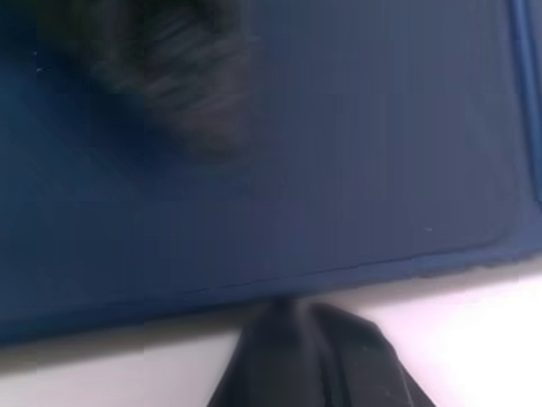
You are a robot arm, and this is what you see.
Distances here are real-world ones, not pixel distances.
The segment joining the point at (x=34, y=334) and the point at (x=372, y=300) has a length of 57 mm.
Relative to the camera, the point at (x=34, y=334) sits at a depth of 82 mm.
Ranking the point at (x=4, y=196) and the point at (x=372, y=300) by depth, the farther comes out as the point at (x=372, y=300).
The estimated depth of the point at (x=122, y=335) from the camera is 91 mm.
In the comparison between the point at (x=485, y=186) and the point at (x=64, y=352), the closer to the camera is the point at (x=64, y=352).
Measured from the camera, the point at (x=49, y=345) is 93 mm away.
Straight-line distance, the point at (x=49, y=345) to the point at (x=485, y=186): 77 mm.
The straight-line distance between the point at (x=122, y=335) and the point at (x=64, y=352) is 9 mm.
